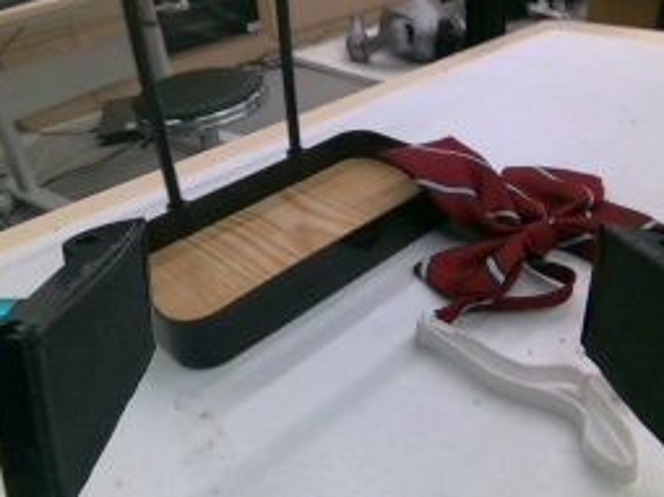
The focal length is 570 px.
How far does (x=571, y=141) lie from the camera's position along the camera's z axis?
16.52 inches

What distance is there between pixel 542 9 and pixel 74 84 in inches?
105.20

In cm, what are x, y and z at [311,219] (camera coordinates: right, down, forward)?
(-1.3, -1.8, 34.4)

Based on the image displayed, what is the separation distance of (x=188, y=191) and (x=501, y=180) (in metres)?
0.22

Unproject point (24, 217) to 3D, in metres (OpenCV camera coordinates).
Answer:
(-0.952, -0.097, 1.708)

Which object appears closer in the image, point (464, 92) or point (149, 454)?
point (149, 454)

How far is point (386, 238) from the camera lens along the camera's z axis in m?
0.31

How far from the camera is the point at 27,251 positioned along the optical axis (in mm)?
360

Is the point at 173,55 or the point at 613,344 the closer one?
the point at 613,344

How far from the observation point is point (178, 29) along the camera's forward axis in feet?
8.52

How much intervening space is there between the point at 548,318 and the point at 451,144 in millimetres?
132

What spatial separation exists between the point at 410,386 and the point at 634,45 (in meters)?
0.52

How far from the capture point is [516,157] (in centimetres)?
40.7

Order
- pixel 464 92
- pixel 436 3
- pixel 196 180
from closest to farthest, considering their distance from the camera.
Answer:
pixel 196 180, pixel 464 92, pixel 436 3

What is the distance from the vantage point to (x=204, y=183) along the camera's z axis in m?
0.42

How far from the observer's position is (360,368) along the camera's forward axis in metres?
0.26

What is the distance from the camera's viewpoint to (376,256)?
0.31m

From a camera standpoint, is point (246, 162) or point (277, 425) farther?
point (246, 162)

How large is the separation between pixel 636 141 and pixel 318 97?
2.07 meters

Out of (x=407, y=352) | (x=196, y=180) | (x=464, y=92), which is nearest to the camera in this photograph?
(x=407, y=352)

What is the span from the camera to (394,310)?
0.28 meters

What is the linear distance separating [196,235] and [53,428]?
27.8cm

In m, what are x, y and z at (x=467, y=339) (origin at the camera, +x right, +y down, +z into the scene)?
(0.060, 0.040, 0.255)
